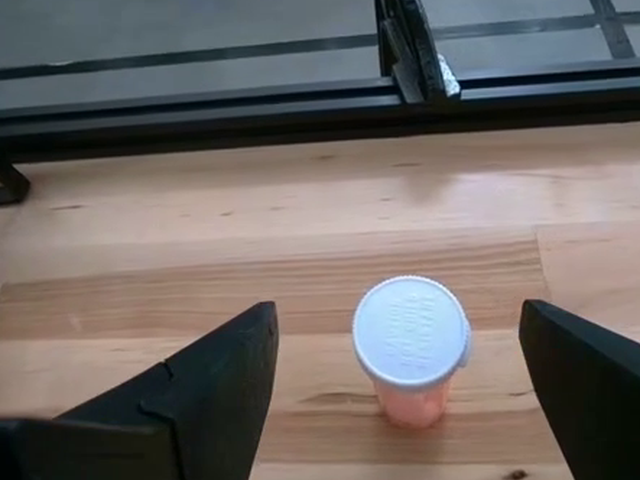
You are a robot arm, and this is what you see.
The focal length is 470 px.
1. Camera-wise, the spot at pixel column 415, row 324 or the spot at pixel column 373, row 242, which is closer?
The spot at pixel column 415, row 324.
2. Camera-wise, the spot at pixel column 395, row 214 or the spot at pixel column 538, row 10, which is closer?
The spot at pixel column 395, row 214.
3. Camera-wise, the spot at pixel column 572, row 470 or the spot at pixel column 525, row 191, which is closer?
The spot at pixel column 572, row 470.
